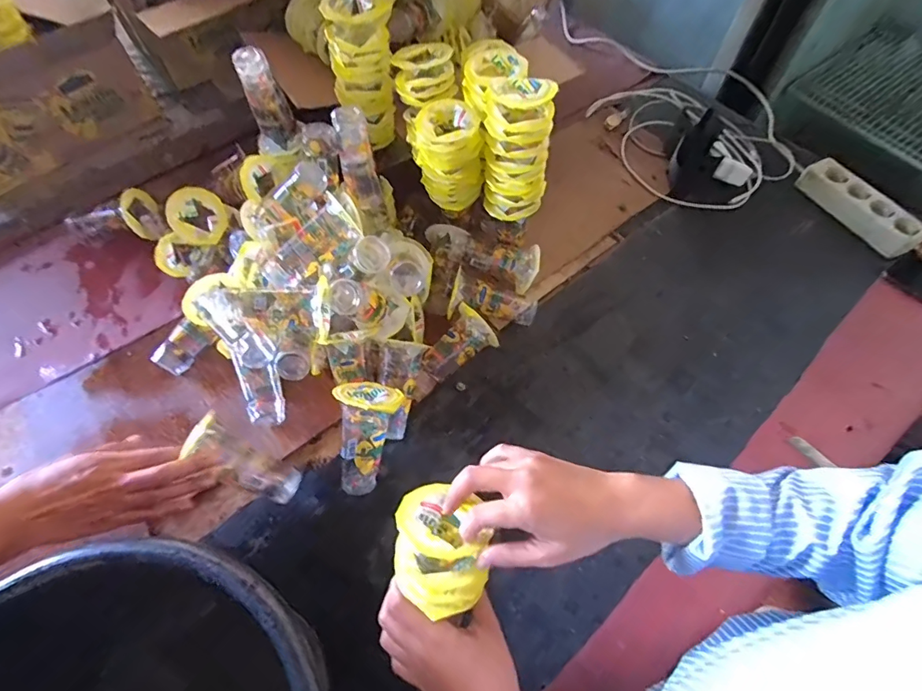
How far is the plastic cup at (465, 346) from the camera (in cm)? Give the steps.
Opposite edges: (482, 316), (436, 380)
True size ≈ 10.5 cm
Size in pixels = √((482 - 436)² + (380 - 316)²) = 79 px
Focal length ≈ 460 px
Depth = focal length · true size / size in pixels = 460 · 10.5 / 79 = 61.1 cm
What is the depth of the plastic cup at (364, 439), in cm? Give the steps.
Opposite edges: (355, 382), (365, 494)
True size ≈ 13.1 cm
Size in pixels = √((365 - 355)² + (494 - 382)²) = 112 px
Depth = focal length · true size / size in pixels = 460 · 13.1 / 112 = 53.8 cm
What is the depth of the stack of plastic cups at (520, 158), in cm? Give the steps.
Opposite edges: (523, 77), (505, 222)
True size ≈ 17.7 cm
Size in pixels = √((523 - 505)² + (222 - 77)²) = 146 px
Depth = focal length · true size / size in pixels = 460 · 17.7 / 146 = 55.8 cm
